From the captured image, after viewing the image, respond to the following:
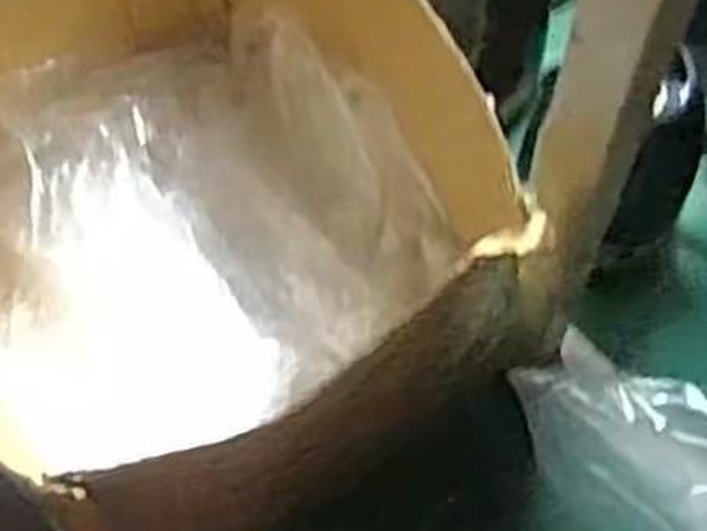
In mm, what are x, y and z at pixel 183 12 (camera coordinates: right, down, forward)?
(-128, -191, 867)

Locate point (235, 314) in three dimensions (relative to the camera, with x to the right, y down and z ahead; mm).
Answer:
(-81, 34, 799)

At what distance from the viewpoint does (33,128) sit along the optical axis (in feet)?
2.839

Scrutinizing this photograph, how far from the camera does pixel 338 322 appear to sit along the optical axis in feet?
2.584

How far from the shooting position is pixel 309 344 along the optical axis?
792 millimetres

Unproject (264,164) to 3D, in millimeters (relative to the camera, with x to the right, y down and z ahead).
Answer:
(-67, -77, 874)

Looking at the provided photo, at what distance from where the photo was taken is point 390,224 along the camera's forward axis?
2.635ft

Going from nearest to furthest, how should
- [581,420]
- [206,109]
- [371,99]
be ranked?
[581,420] < [371,99] < [206,109]

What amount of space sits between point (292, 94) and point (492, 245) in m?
0.296

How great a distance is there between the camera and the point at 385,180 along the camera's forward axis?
31.27 inches

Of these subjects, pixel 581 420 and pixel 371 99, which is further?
pixel 371 99

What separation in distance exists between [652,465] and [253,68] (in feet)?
1.383

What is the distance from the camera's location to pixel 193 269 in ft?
2.635

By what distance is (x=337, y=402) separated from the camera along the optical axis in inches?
28.03

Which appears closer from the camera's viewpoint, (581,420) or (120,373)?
(581,420)

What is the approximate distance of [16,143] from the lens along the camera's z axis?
2.787ft

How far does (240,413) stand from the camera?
800 mm

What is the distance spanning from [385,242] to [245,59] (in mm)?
189

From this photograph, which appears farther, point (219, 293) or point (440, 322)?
point (219, 293)

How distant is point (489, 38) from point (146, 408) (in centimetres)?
35.3

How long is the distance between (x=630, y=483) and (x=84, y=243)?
404 millimetres

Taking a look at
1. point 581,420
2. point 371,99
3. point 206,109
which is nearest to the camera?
point 581,420

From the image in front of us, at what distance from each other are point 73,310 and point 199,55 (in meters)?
0.218
